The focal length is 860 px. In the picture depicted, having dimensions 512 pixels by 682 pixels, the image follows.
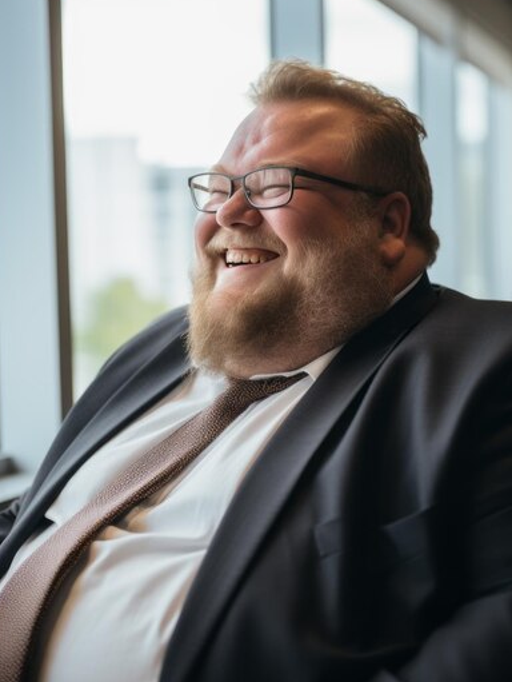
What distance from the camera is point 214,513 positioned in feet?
4.28

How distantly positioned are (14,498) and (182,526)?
3.13ft

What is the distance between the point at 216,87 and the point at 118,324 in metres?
1.09

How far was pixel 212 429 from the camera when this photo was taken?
145cm

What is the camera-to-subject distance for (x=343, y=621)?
1.13 meters

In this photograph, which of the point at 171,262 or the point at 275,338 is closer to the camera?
the point at 275,338

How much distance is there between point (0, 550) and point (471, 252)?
5902 mm

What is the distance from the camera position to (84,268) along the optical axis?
2.84 metres

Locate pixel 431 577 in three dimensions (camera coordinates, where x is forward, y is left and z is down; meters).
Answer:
(1.13, -0.23, 0.31)

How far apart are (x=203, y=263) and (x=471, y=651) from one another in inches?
35.5

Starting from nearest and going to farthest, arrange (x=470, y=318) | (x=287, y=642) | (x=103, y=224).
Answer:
(x=287, y=642)
(x=470, y=318)
(x=103, y=224)

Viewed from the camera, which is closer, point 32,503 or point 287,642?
point 287,642

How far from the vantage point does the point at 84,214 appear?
2.85 meters

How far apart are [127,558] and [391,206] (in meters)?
0.78

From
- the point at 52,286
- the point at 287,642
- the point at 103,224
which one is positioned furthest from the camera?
the point at 103,224

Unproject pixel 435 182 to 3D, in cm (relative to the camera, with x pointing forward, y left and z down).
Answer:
(566, -119, -105)

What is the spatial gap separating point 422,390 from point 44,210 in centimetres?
131

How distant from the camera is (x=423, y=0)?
4770mm

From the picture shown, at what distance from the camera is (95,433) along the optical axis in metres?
1.64

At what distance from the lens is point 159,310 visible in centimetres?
322

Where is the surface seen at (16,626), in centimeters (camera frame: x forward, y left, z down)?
(129, 36, 43)

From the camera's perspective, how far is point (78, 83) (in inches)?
105
